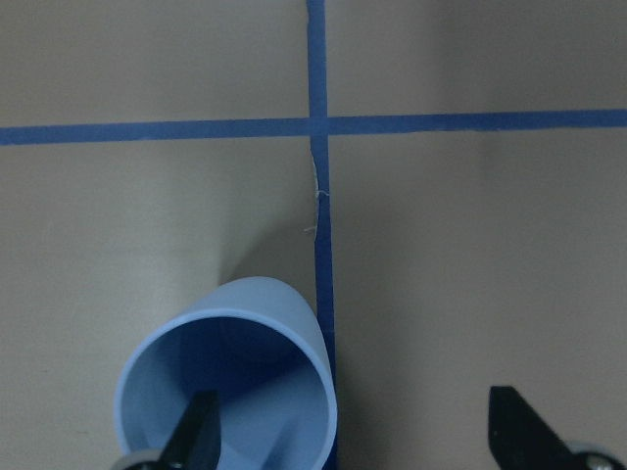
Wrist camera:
The surface at [230, 435] is at a depth of 20.2 cm.
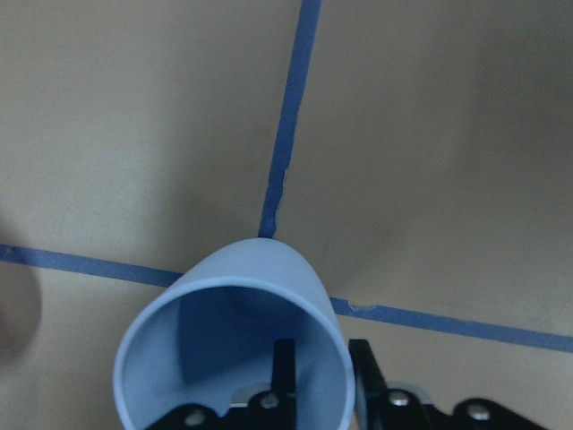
The surface at [92, 279] is at a depth of 24.7 cm.
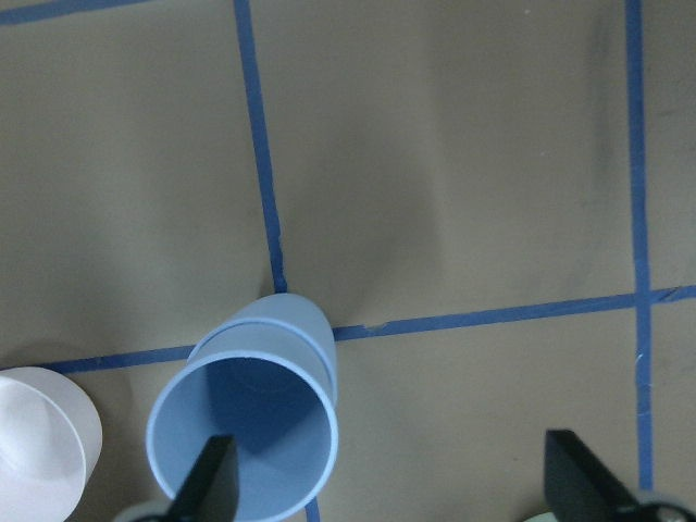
The surface at [367, 175] is at a depth of 33.7 cm.
